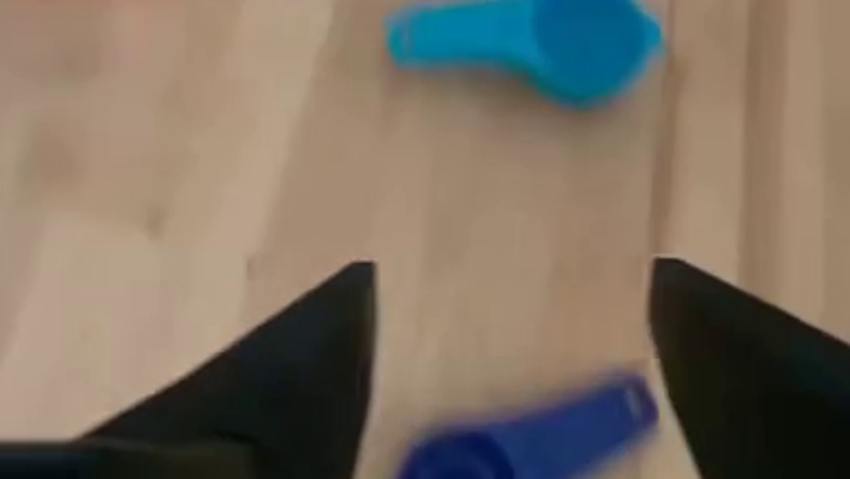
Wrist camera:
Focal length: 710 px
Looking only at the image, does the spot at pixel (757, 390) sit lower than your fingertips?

yes

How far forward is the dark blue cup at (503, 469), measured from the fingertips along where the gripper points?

0.13 m

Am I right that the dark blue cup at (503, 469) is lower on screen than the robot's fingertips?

yes

